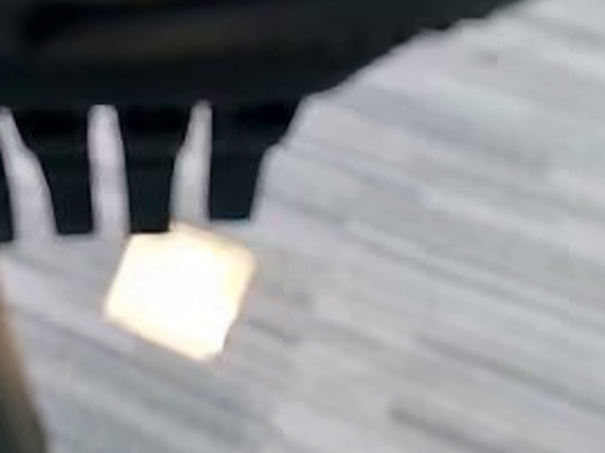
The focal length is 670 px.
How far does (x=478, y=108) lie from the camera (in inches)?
28.94

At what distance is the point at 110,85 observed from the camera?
0.066 metres

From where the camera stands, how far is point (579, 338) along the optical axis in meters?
0.655

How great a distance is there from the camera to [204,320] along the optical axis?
64.3 centimetres

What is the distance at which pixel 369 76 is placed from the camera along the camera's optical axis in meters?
0.747

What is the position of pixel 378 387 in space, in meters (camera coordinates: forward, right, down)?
(0.630, 0.063, 0.143)

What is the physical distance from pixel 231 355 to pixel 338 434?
0.377 feet

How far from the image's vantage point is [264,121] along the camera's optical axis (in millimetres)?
107

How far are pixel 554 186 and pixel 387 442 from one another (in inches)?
11.36

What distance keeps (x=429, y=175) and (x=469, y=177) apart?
0.118ft

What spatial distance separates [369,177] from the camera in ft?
2.309

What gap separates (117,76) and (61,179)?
4.7cm

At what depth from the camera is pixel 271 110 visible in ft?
0.337

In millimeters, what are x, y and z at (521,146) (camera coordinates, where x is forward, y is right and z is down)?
(721, 202, -77)

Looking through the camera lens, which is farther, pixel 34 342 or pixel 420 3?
pixel 34 342

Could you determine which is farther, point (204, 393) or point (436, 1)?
point (204, 393)

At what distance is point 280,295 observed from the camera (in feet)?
2.150

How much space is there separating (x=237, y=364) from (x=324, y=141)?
0.246 metres

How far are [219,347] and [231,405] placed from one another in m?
0.054

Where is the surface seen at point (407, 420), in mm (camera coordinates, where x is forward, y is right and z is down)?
(623, 86, 169)

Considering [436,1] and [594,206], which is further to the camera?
[594,206]
